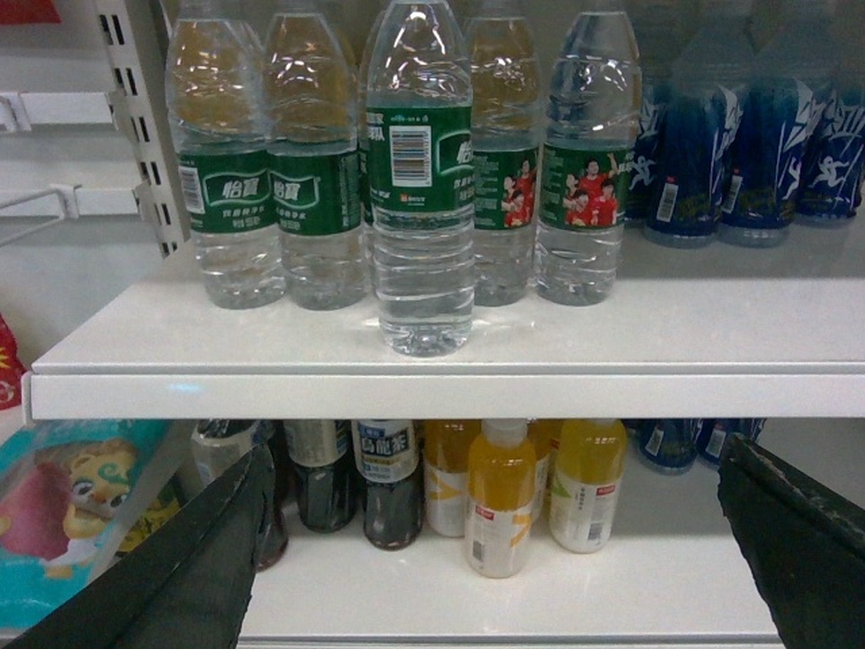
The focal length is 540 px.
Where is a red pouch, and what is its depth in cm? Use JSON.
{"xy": [10, 392], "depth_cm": 70.5}
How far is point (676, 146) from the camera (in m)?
0.499
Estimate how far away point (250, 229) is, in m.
0.389
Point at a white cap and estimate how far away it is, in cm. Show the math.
Position in the image: (508, 433)
Opposite edges: (484, 433), (526, 433)
Apparent size = 526 − 484 = 42 px
Physical size ≈ 3.6 cm
Distance from the camera = focal length × physical size ÷ apparent size = 540 × 3.6 ÷ 42 = 46.3 cm
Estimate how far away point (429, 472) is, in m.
0.547
